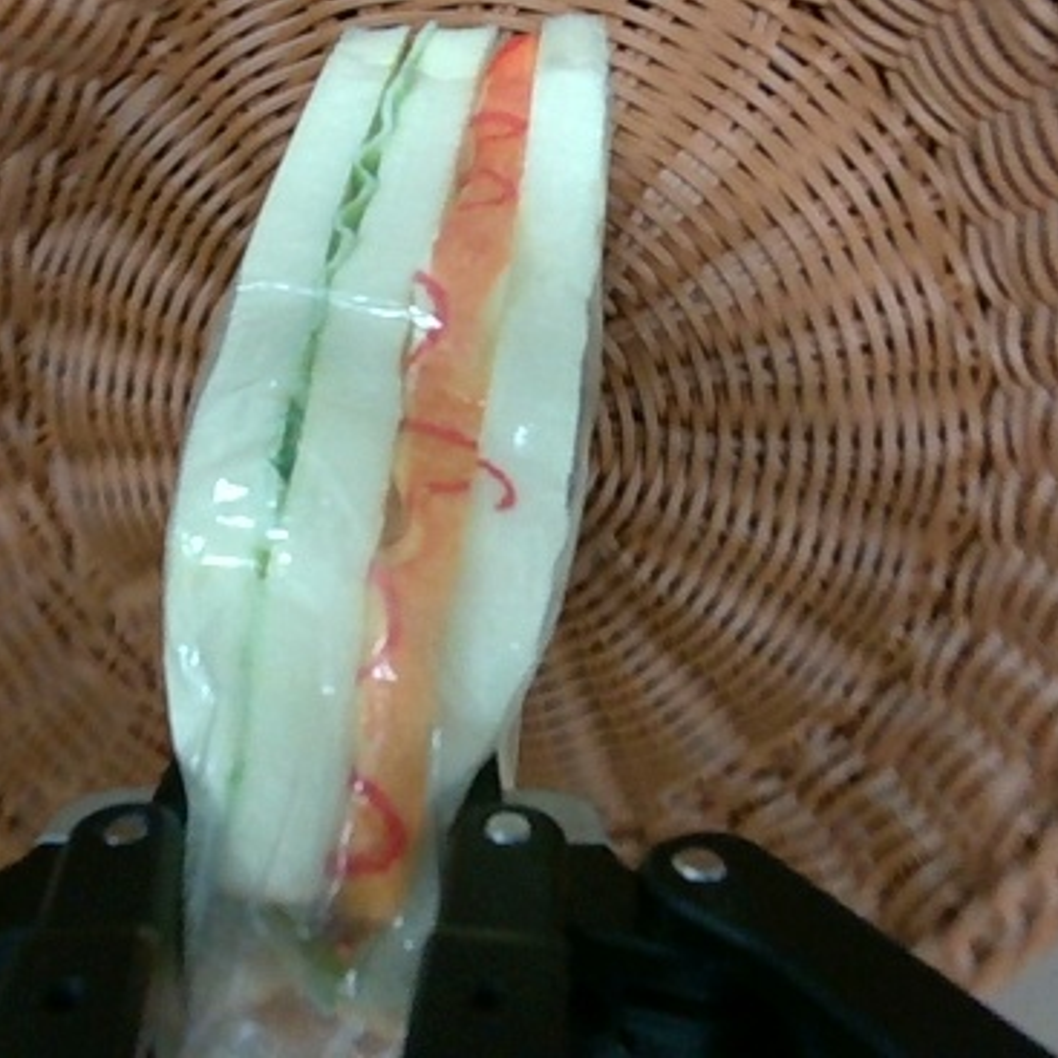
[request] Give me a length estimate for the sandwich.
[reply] approximately 12.8 cm
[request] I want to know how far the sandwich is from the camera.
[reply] approximately 14.3 cm
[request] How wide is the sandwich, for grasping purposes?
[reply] approximately 5.2 cm
